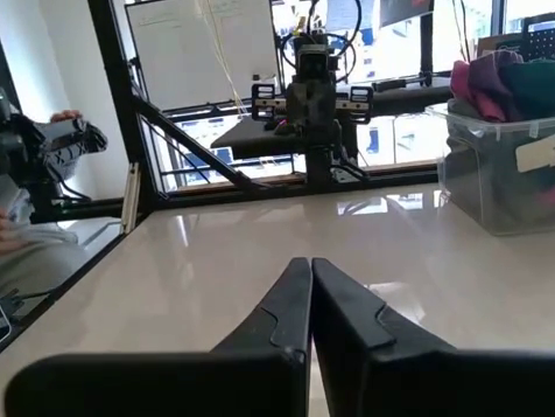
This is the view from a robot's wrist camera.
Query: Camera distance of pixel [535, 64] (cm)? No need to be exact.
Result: about 48 centimetres
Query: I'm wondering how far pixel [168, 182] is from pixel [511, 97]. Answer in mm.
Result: about 641 millimetres
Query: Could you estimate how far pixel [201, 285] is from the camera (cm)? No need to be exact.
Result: about 48 centimetres
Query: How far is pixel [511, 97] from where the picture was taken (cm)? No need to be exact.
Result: about 49 centimetres
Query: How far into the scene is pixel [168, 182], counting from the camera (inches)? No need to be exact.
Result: about 32 inches
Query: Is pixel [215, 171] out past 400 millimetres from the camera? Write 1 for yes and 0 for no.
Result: 1
